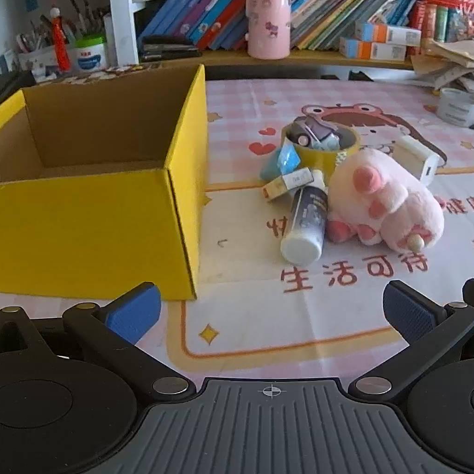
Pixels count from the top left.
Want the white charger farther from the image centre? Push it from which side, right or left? left
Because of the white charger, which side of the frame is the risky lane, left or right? right
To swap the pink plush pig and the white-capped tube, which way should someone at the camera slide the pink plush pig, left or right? left
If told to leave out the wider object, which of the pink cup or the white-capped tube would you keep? the white-capped tube
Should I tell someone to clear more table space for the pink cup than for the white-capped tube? yes
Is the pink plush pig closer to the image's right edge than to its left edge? yes
